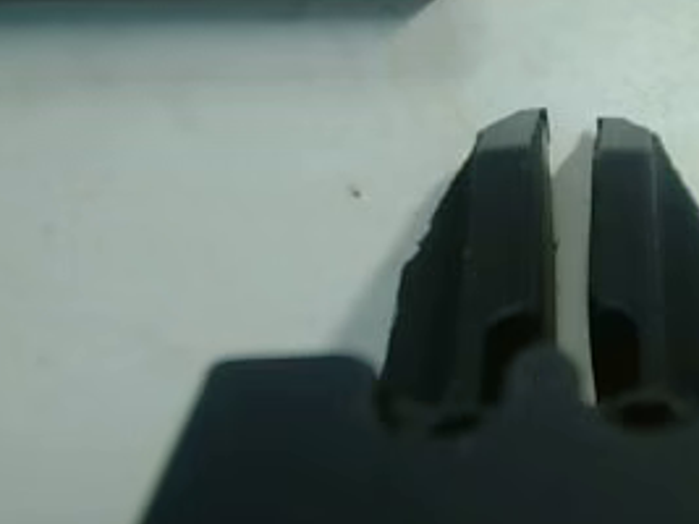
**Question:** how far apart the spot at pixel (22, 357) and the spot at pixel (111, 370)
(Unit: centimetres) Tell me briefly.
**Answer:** ~1.1 centimetres

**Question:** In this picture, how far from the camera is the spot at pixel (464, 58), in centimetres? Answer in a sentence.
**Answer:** Its depth is about 11.4 centimetres.

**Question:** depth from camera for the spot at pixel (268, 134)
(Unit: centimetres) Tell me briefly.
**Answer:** About 11.5 centimetres from the camera.

